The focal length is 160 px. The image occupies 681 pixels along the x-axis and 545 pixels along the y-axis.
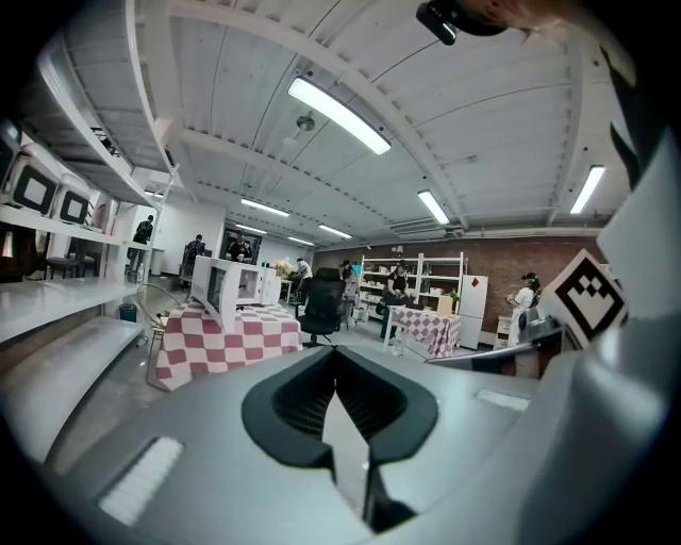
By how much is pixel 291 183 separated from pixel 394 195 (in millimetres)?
2186

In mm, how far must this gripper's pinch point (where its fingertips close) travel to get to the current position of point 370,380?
42

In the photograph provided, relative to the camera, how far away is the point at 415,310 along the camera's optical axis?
5.956 feet

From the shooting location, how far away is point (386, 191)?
115.02 inches

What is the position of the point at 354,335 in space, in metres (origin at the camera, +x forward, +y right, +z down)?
(3.023, 0.358, 1.309)

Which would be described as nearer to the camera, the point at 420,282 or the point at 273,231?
the point at 420,282

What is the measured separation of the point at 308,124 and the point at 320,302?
2110 millimetres

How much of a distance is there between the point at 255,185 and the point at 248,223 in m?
1.73

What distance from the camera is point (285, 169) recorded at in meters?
2.53

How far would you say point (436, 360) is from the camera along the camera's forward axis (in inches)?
4.86

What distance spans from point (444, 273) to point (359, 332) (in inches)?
102.43

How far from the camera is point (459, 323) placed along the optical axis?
1739 mm

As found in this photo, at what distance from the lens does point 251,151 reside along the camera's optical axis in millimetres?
2126

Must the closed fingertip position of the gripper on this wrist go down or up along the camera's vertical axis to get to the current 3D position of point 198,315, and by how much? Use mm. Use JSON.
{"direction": "down", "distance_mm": 145}

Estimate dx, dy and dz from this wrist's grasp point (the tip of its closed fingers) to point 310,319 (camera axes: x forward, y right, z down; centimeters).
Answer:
(185.1, -34.3, 58.2)

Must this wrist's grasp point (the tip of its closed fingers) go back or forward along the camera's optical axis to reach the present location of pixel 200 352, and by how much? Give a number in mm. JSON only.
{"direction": "forward", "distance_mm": 419}

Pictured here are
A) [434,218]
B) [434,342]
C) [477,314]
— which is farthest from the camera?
[434,218]

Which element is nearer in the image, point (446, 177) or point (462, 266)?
point (446, 177)

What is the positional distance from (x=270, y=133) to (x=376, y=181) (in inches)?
75.76

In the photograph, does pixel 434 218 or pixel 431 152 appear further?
pixel 434 218

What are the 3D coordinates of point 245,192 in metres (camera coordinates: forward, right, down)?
(3.633, -2.388, -2.032)

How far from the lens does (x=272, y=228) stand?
190.61 inches

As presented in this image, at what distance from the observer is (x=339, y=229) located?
5204mm

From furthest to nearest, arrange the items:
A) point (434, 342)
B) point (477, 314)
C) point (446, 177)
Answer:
point (477, 314) → point (446, 177) → point (434, 342)

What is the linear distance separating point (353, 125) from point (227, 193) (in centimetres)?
392.5

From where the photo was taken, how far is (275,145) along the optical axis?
2.04 m

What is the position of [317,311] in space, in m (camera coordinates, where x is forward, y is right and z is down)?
(2.132, -0.259, 0.568)
